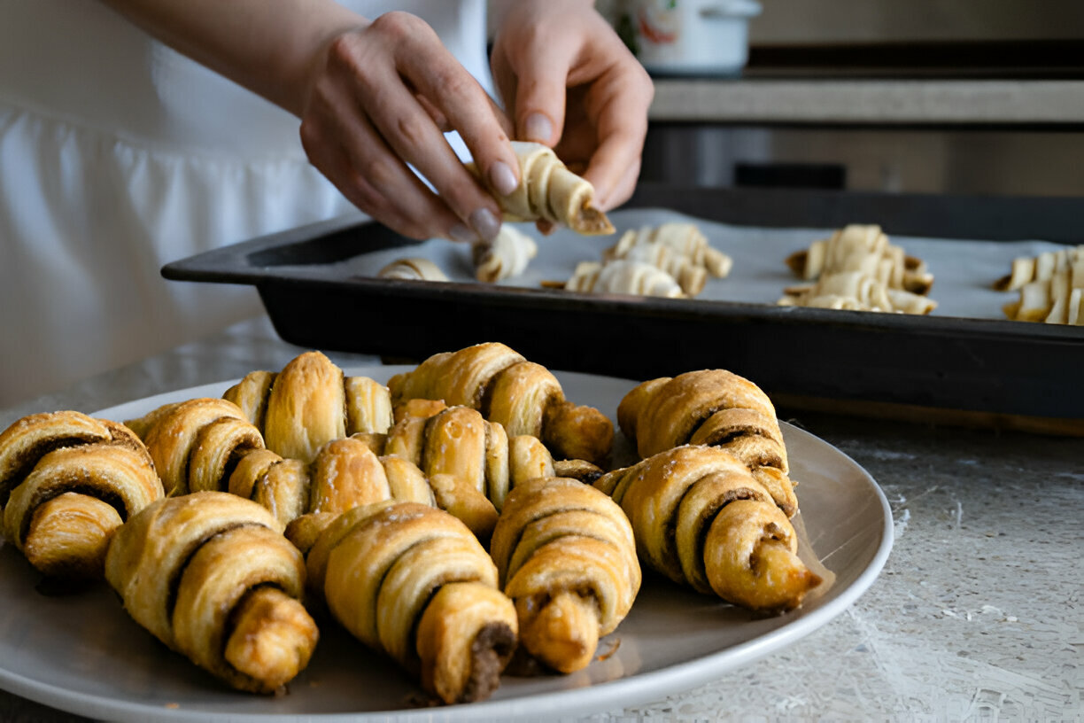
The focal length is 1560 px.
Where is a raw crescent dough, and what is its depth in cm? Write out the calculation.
Location: (551, 193)
Edges: (468, 164), (613, 231)
Size in the image = √((613 - 468)² + (231 - 164)²) = 160 px
True size ≈ 7.6 cm
Distance = focal length × true size / size in the image = 1560 × 7.6 / 160 = 74.1 cm
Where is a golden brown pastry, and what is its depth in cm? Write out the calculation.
Location: (468, 459)
Edges: (373, 437), (599, 474)
Size in the image = √((599 - 373)² + (474 - 437)²) = 229 px
True size ≈ 8.0 cm
Distance = focal length × true size / size in the image = 1560 × 8.0 / 229 = 54.5 cm
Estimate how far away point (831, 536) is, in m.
0.528
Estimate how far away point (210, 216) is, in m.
1.001
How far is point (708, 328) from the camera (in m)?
0.664
